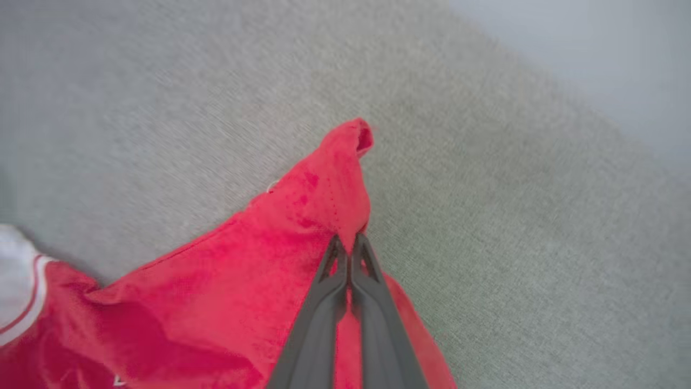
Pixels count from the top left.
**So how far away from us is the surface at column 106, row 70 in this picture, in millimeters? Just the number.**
189

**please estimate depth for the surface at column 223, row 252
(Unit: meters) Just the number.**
0.171

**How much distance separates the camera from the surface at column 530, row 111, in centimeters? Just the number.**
17.2

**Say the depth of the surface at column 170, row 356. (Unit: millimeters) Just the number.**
167

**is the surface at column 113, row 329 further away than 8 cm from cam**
Yes.

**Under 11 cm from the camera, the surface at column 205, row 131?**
No.

